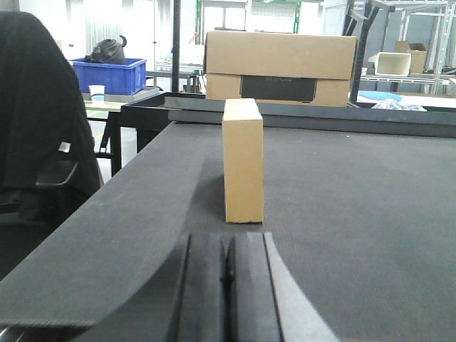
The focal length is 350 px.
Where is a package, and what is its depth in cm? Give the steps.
Pixel: (242, 160)
Edges: (223, 161), (263, 160)
Span in the image = sqrt((263 - 223)^2 + (161 - 160)^2) = 40 px
Physical span: about 5.4 cm
Distance from the camera = focal length * physical span / span in the image = 350 * 5.4 / 40 = 47.3 cm
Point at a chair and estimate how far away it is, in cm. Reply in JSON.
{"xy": [42, 142], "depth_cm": 108.0}
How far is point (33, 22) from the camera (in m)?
1.052
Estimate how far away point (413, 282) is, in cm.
38.9
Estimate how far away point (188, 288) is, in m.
0.084
